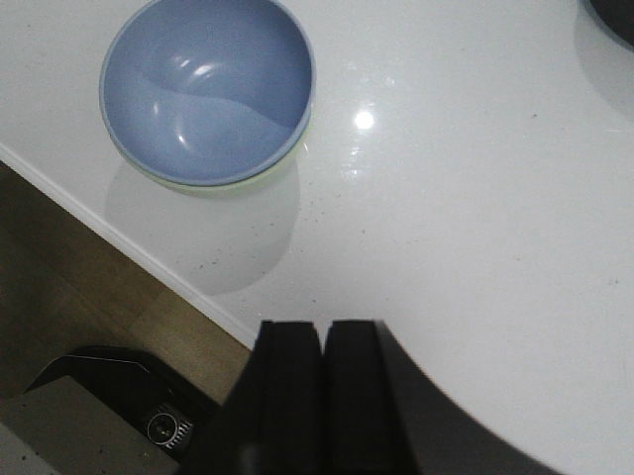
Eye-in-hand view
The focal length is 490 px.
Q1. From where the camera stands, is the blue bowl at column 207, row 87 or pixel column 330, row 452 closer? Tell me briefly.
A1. Pixel column 330, row 452.

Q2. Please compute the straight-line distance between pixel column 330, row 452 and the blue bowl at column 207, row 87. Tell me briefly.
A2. Best guess: 32.1 cm.

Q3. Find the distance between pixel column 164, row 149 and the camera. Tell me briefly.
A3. About 33.4 cm.

